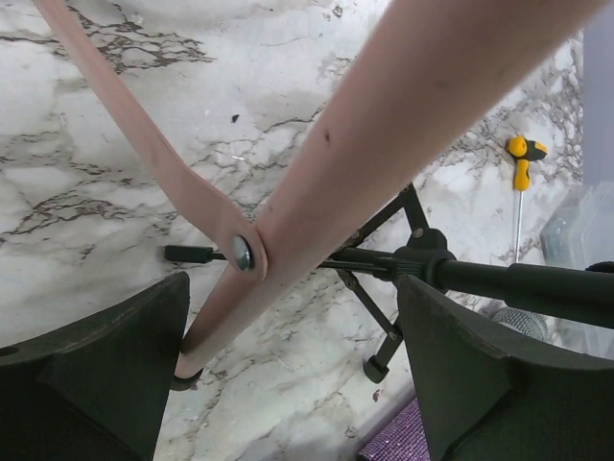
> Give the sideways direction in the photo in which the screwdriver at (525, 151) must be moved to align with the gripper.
Left
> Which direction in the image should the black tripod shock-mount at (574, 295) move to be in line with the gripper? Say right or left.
Left
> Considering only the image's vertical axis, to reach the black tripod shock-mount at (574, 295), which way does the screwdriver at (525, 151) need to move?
Down
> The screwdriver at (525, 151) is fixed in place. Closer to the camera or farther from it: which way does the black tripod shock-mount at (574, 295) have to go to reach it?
Farther
